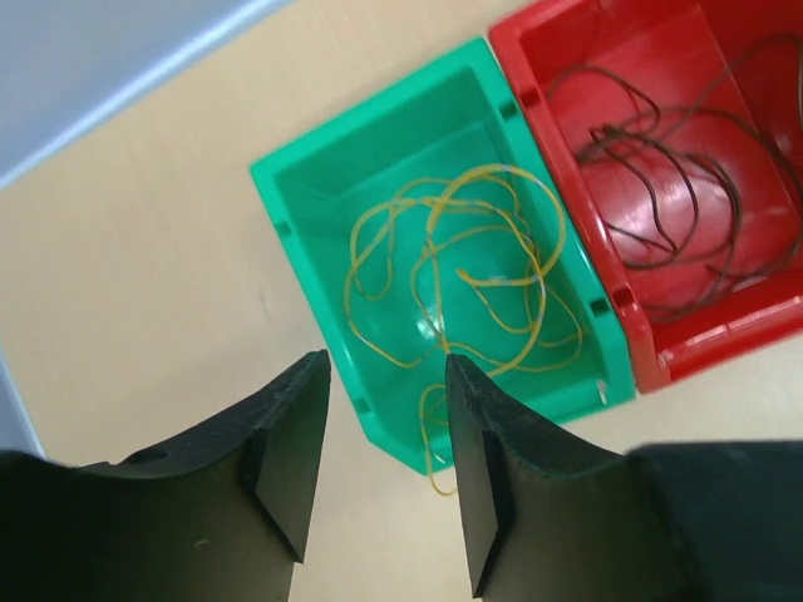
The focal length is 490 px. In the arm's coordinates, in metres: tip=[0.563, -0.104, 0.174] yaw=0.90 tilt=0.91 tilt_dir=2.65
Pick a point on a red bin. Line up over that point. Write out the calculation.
Red bin: pixel (670, 47)
Spot straight below the gripper: (450, 335)
Offset right in the image: about 0.117 m
Offset up in the image: about 0.149 m
Image right, in the arm's axes = (cos(yaw), sin(yaw)) = (cos(0.90), sin(0.90)) = (0.622, 0.783)
Image up, in the arm's axes = (-sin(yaw), cos(yaw)) = (-0.783, 0.622)
Move = offset right * image right + offset up * image up = 0.117 * (0.622, 0.783) + 0.149 * (-0.783, 0.622) = (-0.044, 0.184) m
Goal = tip + move = (0.563, -0.104) + (-0.044, 0.184) = (0.519, 0.080) m
Distance to move = sqrt((-0.044)^2 + 0.184^2) = 0.189 m
Lined up before moving (within 0.02 m)? 0.189 >= 0.02, so no
